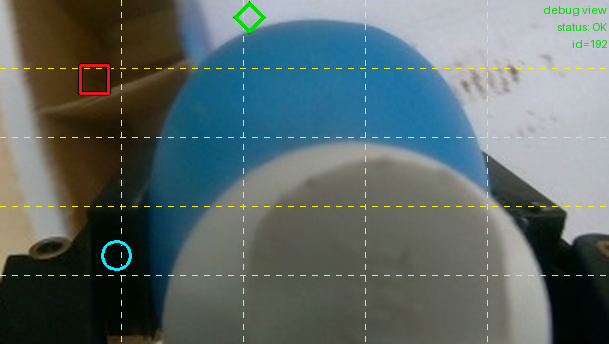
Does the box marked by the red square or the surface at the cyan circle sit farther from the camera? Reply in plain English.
Comparing the surface at the cyan circle and the box marked by the red square, the more distant object is the box marked by the red square.
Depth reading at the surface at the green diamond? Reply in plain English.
From the lens, the surface at the green diamond is about 40.5 centimetres away.
